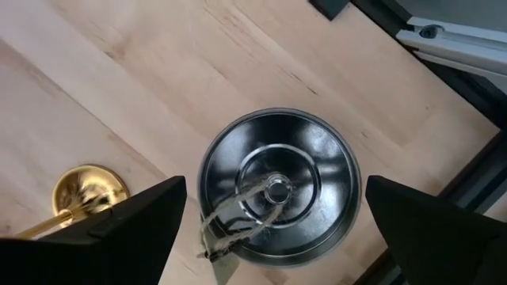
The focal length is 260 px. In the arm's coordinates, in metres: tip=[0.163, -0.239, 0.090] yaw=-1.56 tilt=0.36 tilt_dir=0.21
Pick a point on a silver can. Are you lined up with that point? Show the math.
Silver can: pixel (277, 186)
Spot straight below the gripper: (279, 185)
Offset right in the picture ~ -0.001 m
Offset up in the picture ~ 0.000 m
Picture right, in the arm's axes = (cos(yaw), sin(yaw)) = (cos(-1.56), sin(-1.56)) = (0.011, -1.000)
Picture up, in the arm's axes = (-sin(yaw), cos(yaw)) = (1.000, 0.011)
Move = offset right * picture right + offset up * picture up = -0.001 * (0.011, -1.000) + 0.000 * (1.000, 0.011) = (0.000, 0.001) m
Target = tip + move = (0.163, -0.239) + (0.000, 0.001) = (0.163, -0.238) m
Distance to move = sqrt(0.000**2 + 0.001**2) = 0.001 m
Lined up (within 0.02 m)? 0.001 < 0.02, so yes
